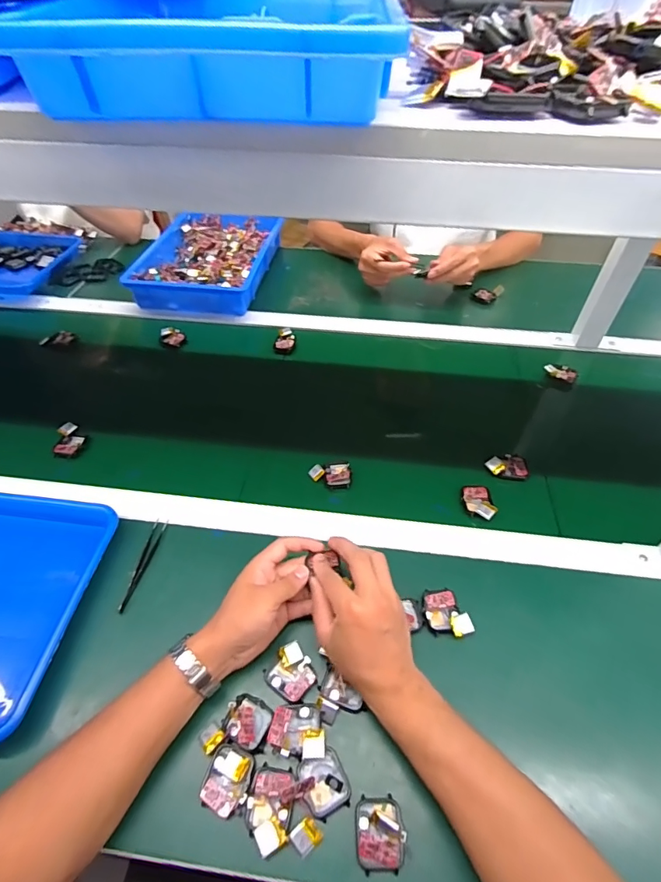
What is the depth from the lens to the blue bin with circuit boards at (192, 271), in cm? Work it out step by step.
Edge pixels: (120, 282), (283, 222)
Actual size across the view ~ 37.8 cm
Apparent size = sqrt((283 - 120)**2 + (282 - 222)**2) = 174 px
Focal length ~ 440 px
Distance from the camera = focal length * actual size / apparent size = 440 * 37.8 / 174 = 95.6 cm
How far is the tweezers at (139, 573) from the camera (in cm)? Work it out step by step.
Edge pixels: (162, 522), (119, 614)
Actual size across the view ~ 12.0 cm
Apparent size = sqrt((162 - 119)**2 + (614 - 522)**2) = 102 px
Distance from the camera = focal length * actual size / apparent size = 440 * 12.0 / 102 = 51.8 cm
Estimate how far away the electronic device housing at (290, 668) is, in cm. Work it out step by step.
Edge pixels: (308, 655), (276, 692)
Actual size across the view ~ 4.9 cm
Apparent size = sqrt((308 - 276)**2 + (692 - 655)**2) = 49 px
Distance from the camera = focal length * actual size / apparent size = 440 * 4.9 / 49 = 44.0 cm
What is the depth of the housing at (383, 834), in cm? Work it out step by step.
Edge pixels: (379, 797), (382, 872)
Actual size across the view ~ 6.1 cm
Apparent size = sqrt((382 - 379)**2 + (872 - 797)**2) = 75 px
Distance from the camera = focal length * actual size / apparent size = 440 * 6.1 / 75 = 35.8 cm
